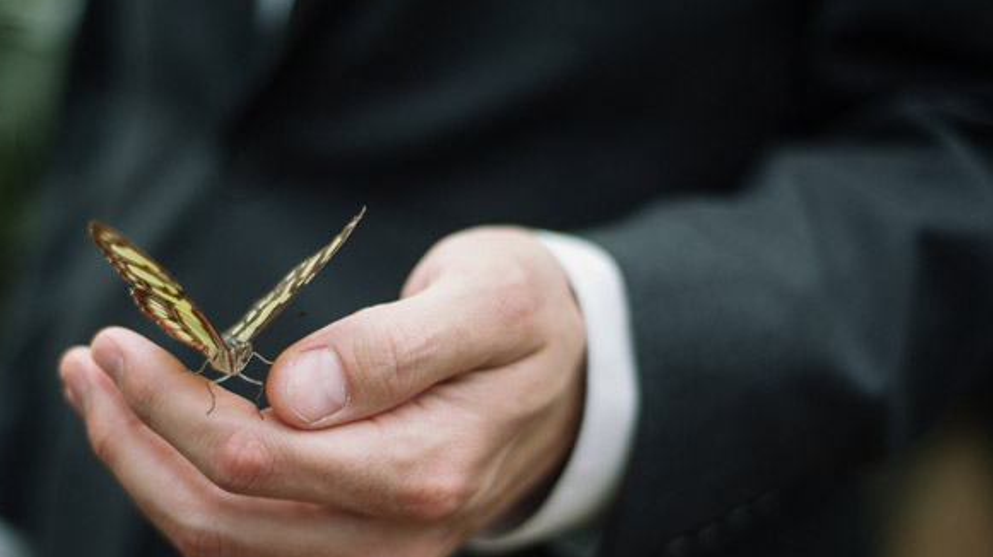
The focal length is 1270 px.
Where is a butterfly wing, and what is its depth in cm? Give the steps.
Position in the image: (286, 289)
Edge pixels: (235, 340), (364, 212)
Apparent size = √((364 − 235)² + (340 − 212)²) = 182 px
Actual size ≈ 4.0 cm
Distance from the camera = focal length × actual size ÷ apparent size = 1270 × 4.0 ÷ 182 = 27.9 cm
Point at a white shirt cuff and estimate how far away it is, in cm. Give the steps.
Position in the image: (599, 410)
Edge pixels: (568, 554), (609, 257)
Apparent size = √((609 − 568)² + (554 − 257)²) = 300 px
Actual size ≈ 7.5 cm
Distance from the camera = focal length × actual size ÷ apparent size = 1270 × 7.5 ÷ 300 = 31.8 cm
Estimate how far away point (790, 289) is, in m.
0.326
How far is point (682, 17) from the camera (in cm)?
37.5
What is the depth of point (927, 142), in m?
0.361
